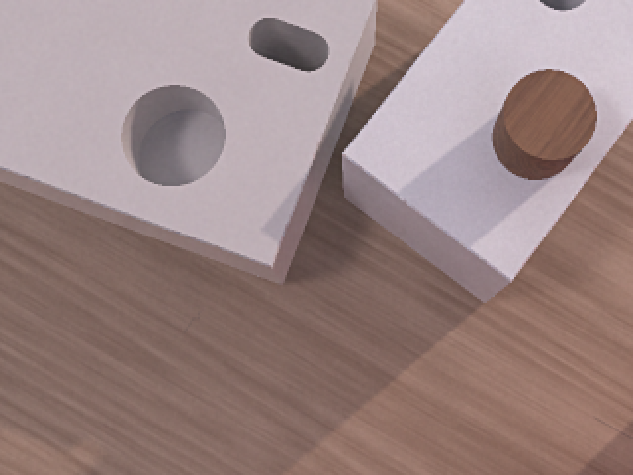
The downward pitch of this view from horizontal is 81°.
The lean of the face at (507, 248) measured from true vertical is 90°.
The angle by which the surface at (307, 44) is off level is 90°.
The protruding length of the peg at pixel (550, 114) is 2.2 centimetres.
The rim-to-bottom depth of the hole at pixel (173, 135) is 2.4 centimetres.
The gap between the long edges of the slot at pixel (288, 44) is 1.1 centimetres.
